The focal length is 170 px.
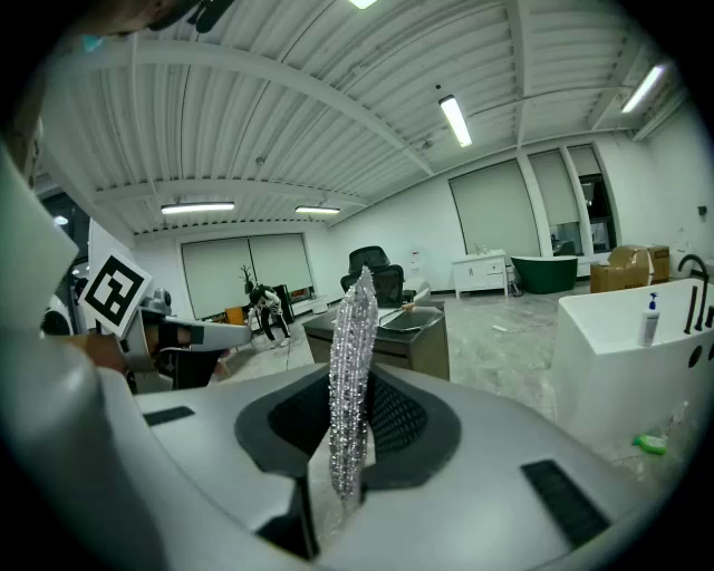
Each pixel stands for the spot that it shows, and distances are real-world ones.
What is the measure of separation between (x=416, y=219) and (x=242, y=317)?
480.2 cm

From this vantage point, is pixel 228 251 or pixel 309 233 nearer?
pixel 228 251

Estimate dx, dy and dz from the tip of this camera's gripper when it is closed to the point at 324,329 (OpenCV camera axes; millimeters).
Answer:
(-171, 217, 817)

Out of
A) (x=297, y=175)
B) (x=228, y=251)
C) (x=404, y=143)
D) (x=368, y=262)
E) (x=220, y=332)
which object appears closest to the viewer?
(x=220, y=332)

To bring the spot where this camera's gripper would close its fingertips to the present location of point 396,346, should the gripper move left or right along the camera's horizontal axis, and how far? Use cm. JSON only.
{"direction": "right", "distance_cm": 16.3}

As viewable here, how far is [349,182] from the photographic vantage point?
3.313 m

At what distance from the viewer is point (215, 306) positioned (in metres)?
3.332

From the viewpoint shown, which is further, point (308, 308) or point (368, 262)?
point (308, 308)

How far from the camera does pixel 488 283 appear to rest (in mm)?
2655

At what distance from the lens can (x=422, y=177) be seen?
10.811ft

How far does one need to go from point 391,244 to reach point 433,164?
85.04 inches

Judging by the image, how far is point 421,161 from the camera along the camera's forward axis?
101.66 inches

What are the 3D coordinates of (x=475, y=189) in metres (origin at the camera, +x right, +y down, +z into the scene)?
(2.517, -1.949, 2.827)

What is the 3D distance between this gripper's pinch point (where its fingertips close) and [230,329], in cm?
13.4

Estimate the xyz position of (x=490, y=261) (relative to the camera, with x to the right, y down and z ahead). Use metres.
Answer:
(2.430, -0.368, 2.559)

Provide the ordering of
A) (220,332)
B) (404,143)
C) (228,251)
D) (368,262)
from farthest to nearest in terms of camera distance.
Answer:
(228,251)
(404,143)
(368,262)
(220,332)

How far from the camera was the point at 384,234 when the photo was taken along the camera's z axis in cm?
437.6

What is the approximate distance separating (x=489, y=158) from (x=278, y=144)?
3.886m

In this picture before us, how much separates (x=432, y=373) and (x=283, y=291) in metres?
4.119

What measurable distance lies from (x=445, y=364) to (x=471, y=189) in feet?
12.140

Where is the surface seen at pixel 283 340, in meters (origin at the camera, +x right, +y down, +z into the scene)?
(-1.293, 1.063, 2.816)

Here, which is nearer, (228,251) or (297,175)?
(297,175)

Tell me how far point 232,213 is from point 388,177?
3.644 meters

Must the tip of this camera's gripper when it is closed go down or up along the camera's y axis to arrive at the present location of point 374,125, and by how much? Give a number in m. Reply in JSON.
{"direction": "up", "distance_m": 1.960}

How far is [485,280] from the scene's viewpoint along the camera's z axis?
267.2cm

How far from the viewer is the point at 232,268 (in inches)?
144.59

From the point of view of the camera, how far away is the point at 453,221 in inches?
127.92
